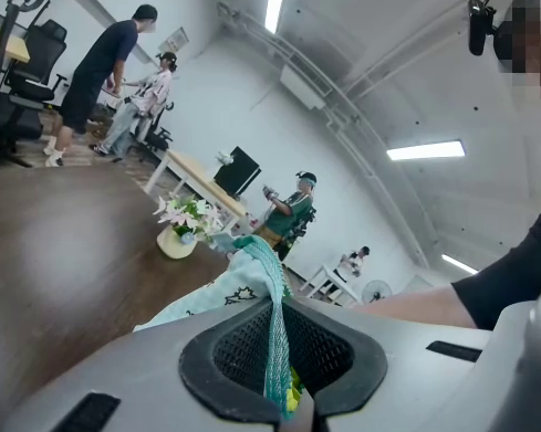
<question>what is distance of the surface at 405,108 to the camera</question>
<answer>Looks like 2.00 metres.</answer>
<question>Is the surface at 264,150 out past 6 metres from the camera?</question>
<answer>no</answer>
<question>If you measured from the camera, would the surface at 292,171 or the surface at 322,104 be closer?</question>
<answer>The surface at 322,104 is nearer the lens.</answer>
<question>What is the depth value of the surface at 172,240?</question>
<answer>Around 0.45 metres.</answer>
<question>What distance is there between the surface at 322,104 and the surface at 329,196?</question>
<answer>Close to 1.87 metres.</answer>
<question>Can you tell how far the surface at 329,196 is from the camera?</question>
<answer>About 3.54 metres.</answer>
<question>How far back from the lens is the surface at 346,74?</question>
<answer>Somewhere near 2.17 metres.</answer>
